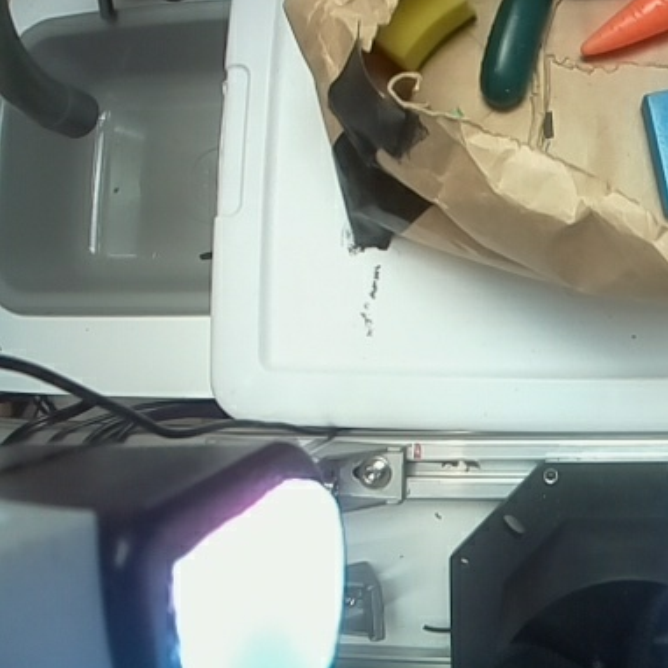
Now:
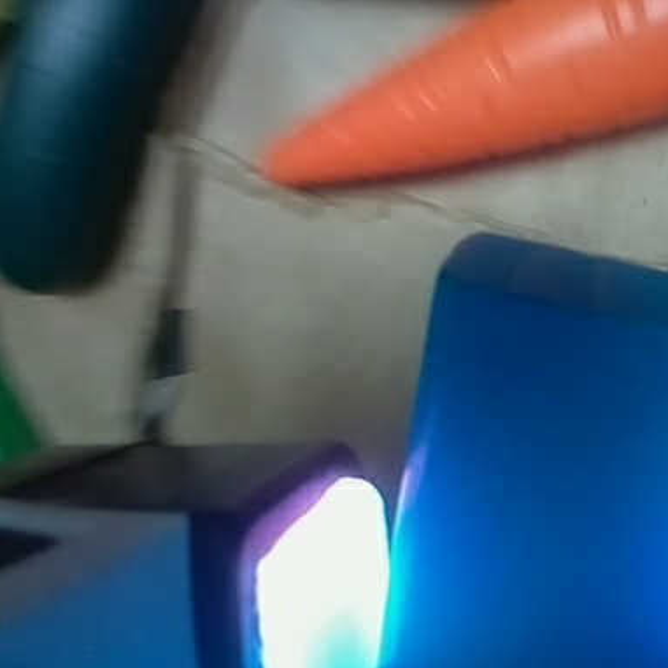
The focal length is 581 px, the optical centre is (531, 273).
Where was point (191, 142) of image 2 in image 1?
[546, 51]
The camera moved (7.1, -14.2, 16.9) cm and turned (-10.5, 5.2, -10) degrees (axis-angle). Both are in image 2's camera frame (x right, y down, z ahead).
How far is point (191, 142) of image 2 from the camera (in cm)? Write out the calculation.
Same point in image 1: (546, 51)
Lens distortion: too large to triangulate
Depth ≈ 11.0 cm
